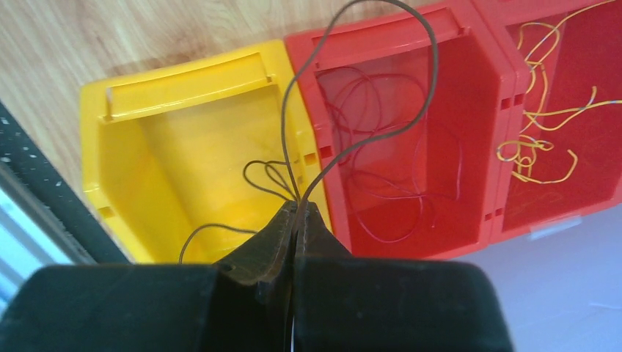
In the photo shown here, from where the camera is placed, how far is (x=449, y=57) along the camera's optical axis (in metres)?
0.22

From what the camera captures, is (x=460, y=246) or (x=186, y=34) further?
(x=460, y=246)

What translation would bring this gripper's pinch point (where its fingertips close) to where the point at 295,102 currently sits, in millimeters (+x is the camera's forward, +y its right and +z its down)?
(22, -1, -57)

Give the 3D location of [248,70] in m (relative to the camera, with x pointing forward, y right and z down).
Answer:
(0.181, -0.034, -0.060)

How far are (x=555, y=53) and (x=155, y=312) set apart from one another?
33.6cm

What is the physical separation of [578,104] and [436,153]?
0.12 metres

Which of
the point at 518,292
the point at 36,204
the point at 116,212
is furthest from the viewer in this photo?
the point at 518,292

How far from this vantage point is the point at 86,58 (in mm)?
196

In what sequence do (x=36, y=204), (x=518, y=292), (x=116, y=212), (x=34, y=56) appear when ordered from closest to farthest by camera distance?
1. (x=116, y=212)
2. (x=34, y=56)
3. (x=36, y=204)
4. (x=518, y=292)

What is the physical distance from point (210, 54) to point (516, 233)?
27.1 cm

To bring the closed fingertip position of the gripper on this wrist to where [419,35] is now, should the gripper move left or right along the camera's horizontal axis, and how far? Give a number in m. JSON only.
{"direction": "right", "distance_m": 0.074}

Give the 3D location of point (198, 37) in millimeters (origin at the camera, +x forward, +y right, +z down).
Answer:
(204, -71, -89)

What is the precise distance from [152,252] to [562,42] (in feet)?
1.13

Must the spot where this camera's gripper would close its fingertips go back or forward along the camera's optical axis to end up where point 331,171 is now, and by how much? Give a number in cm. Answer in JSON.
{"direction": "forward", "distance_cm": 3.4}

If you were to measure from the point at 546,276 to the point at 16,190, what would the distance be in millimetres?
442

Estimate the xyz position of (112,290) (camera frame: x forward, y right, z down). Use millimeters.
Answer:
(32, -20, 12)

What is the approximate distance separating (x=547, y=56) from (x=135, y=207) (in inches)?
12.93

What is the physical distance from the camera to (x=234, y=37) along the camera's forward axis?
0.683 feet

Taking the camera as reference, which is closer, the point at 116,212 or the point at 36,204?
the point at 116,212

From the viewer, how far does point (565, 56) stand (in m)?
0.26

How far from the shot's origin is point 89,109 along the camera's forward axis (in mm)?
171

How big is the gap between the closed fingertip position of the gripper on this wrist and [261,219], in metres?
0.14

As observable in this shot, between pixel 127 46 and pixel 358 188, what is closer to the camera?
pixel 127 46

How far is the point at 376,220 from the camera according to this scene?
281 mm

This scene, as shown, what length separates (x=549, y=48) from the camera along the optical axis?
9.90 inches

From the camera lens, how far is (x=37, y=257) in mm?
254

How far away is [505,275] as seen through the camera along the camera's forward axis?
29.2 cm
